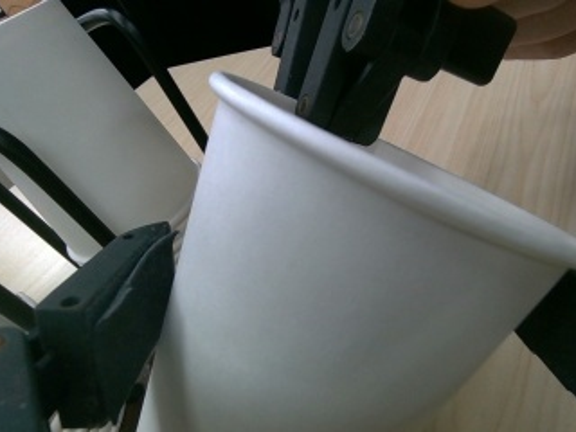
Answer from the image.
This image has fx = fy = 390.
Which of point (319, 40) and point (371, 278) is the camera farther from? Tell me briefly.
Point (319, 40), by depth.
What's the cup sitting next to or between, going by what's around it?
The cup is between the dark gripper fingers, with one of them reaching over its rim.
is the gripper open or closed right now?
open, around the cup wall
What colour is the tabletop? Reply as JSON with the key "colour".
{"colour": "light wood brown"}
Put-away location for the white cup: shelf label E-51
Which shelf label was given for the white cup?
The white cup goes to shelf label E-51.
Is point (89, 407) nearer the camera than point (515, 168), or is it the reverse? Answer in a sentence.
It looks like point (89, 407) is nearer.
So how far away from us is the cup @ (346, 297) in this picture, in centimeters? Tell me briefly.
About 5.4 centimetres from the camera.
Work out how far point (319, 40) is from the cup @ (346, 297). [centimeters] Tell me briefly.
roughly 6.7 centimetres
